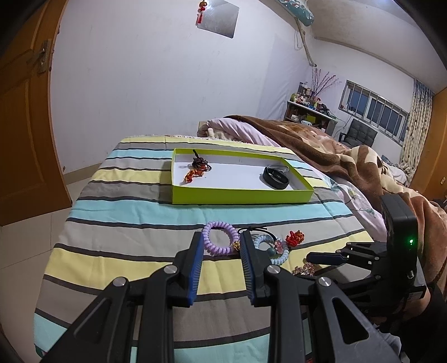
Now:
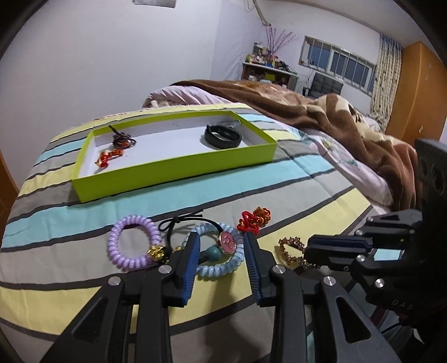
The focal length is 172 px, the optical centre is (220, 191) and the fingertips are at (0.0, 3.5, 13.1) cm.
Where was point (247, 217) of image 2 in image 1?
[291, 234]
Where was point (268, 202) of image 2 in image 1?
[303, 229]
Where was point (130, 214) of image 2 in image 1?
[217, 220]
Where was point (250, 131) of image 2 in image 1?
[295, 177]
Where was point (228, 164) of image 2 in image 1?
[279, 200]
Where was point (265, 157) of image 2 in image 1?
[304, 199]
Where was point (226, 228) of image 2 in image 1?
[278, 239]
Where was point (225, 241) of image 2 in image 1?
[278, 246]
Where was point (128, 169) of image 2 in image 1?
[212, 190]
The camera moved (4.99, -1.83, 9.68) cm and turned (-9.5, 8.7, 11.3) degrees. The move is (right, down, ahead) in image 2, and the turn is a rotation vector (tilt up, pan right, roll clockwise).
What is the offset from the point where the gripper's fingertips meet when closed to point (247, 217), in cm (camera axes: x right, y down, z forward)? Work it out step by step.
Same point in image 1: (291, 234)
Lens distortion: too large to triangulate
Estimated depth ≈ 15.0 cm
Right of the camera = (x - centre x) · depth / focal length = (247 - 220) · 15.0 / 172 = 2.4 cm
Down from the camera = (y - centre y) · depth / focal length = (217 - 191) · 15.0 / 172 = 2.3 cm
Offset = (right, down, depth) - fingertips = (2.4, 2.3, 15.0) - (0.0, 3.5, 13.1) = (2.4, -1.2, 1.9) cm
Between the fingers? no
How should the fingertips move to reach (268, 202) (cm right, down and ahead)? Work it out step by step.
Same point in image 1: (303, 229)
Lens distortion: too large to triangulate
Estimated depth ≈ 19.5 cm
Right of the camera ≈ 5.6 cm
Down from the camera ≈ 1.2 cm
Offset = (right, down, depth) - fingertips = (5.6, 1.2, 19.5) - (0.0, 3.5, 13.1) = (5.6, -2.3, 6.4) cm
Between the fingers? no
